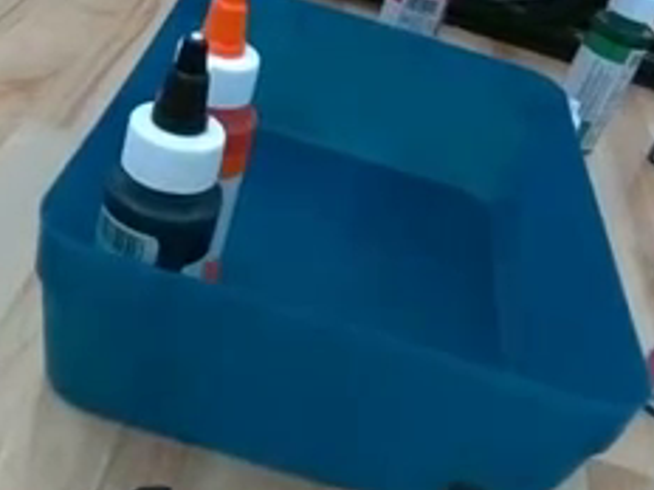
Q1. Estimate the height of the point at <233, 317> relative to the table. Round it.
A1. Its height is 0.06 metres.

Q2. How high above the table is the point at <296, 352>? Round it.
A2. It's 0.05 metres up.

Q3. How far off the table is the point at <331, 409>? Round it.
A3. It's 0.04 metres up.

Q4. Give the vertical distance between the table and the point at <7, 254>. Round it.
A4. It's 0.00 metres up.

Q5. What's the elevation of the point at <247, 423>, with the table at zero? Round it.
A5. It's 0.02 metres up.

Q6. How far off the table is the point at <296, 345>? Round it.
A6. It's 0.06 metres up.

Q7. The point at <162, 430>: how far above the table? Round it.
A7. It's 0.00 metres up.

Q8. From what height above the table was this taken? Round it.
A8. The camera is at 0.22 metres.

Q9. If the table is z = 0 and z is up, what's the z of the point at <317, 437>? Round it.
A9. It's 0.02 metres up.

